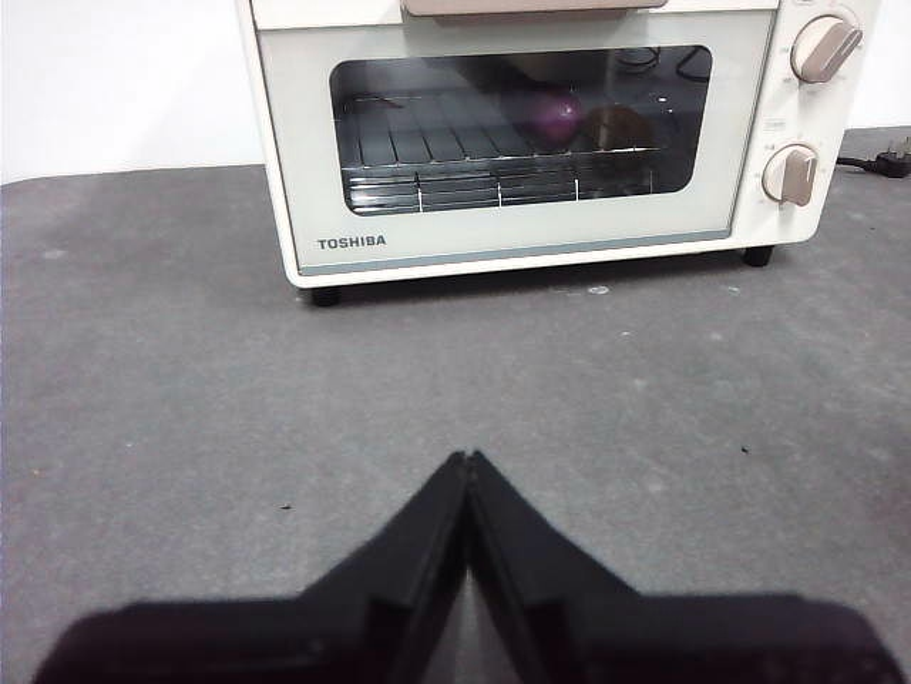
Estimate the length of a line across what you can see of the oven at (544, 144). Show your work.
Actual size ≈ 35.6 cm
Edge pixels: (264, 144), (839, 144)
Size in pixels = 839 − 264 = 575 px
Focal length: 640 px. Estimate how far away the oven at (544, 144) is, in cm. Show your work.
Distance from the camera = focal length × actual size ÷ size in pixels = 640 × 35.6 ÷ 575 = 39.6 cm
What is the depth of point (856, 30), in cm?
36.9
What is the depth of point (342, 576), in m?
0.084
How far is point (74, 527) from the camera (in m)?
0.283
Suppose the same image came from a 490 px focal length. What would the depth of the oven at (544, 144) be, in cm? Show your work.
Distance from the camera = focal length × actual size ÷ size in pixels = 490 × 35.6 ÷ 575 = 30.3 cm
